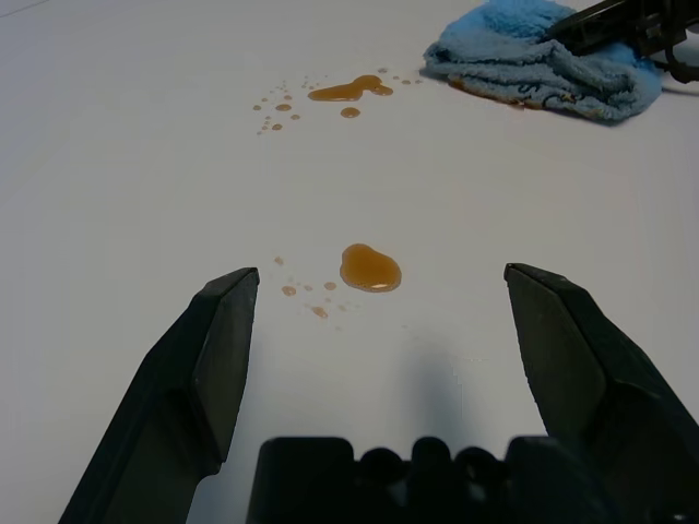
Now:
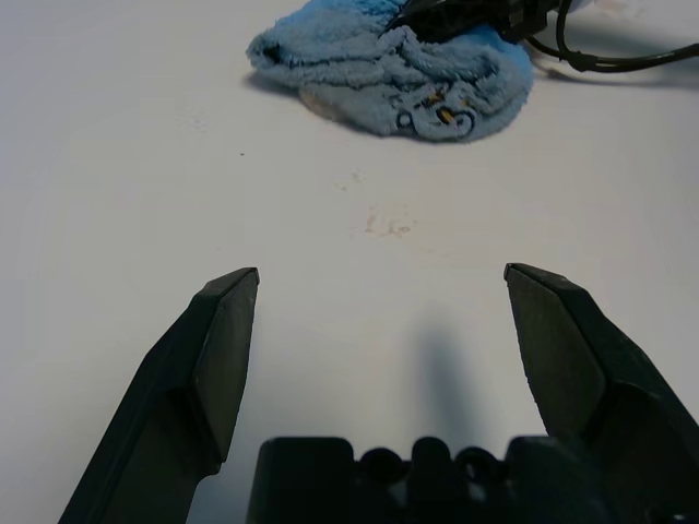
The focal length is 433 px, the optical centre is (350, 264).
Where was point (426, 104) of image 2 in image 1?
moved
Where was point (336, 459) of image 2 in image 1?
on the gripper
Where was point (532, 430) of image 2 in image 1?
hidden
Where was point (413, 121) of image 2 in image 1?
moved
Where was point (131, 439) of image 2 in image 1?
on the gripper
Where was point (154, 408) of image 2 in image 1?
on the gripper
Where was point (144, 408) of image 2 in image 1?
on the gripper
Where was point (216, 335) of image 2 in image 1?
on the gripper
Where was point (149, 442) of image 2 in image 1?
on the gripper
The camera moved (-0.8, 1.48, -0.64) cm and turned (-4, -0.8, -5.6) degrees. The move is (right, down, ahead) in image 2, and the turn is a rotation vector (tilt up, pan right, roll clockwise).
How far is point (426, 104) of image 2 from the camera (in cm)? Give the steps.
In image 1: it moved, so can't triangulate
Depth by eye ≈ 25.0 cm
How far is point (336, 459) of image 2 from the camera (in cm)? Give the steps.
In image 1: it moves with the camera, so can't triangulate
Depth by eye ≈ 6.6 cm
